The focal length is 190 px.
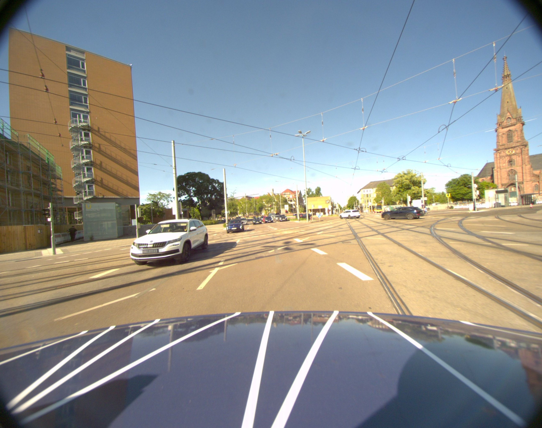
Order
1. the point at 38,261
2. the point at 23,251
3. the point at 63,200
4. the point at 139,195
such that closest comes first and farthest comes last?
the point at 38,261
the point at 23,251
the point at 63,200
the point at 139,195

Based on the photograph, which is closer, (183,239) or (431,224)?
(183,239)

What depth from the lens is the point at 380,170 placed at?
62.6 ft

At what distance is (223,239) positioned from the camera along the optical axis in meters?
15.1

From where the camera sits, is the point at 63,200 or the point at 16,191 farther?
the point at 63,200

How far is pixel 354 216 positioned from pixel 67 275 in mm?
34153

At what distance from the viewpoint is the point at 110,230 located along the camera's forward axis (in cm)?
2159

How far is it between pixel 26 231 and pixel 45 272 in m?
13.2

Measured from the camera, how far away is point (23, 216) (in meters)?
20.7

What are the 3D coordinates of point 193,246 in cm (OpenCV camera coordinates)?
(-337, 131, 812)

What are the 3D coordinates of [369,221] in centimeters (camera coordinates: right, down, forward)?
(1295, 73, 2537)

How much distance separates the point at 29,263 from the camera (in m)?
10.6

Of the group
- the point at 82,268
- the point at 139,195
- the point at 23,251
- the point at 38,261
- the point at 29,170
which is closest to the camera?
the point at 82,268

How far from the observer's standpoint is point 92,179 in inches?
1548

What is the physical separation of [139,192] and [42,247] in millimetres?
30730

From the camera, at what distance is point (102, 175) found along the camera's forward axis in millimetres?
40355

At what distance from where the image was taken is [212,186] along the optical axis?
253ft

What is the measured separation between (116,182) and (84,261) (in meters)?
41.8

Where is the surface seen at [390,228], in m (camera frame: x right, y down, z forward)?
(9.76, 1.04, 15.75)

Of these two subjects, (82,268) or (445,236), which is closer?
(82,268)

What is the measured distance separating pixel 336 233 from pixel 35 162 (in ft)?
117

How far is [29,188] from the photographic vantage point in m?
22.1

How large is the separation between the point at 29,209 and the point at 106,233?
7.65 metres
